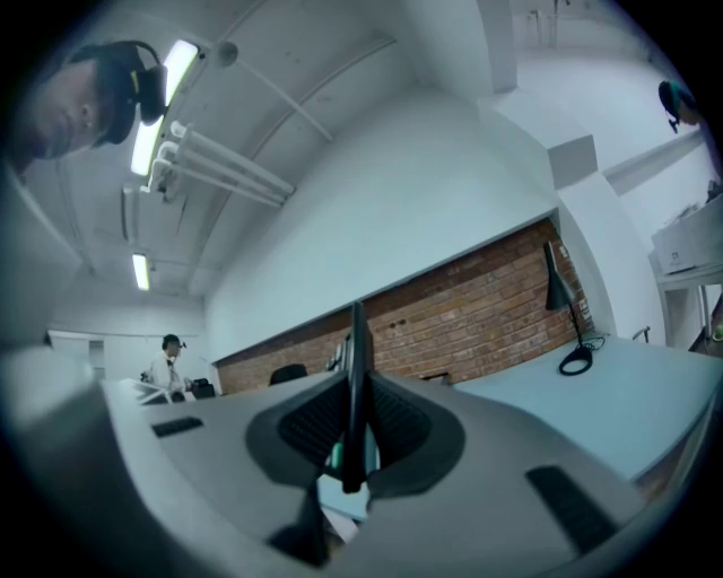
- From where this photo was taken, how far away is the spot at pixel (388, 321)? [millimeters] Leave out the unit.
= 1055
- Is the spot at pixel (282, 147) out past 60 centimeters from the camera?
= Yes
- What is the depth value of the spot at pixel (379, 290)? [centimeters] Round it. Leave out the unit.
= 99
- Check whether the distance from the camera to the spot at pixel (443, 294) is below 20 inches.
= No
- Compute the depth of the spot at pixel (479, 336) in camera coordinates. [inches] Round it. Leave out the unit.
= 31
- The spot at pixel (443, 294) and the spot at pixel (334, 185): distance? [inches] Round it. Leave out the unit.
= 45
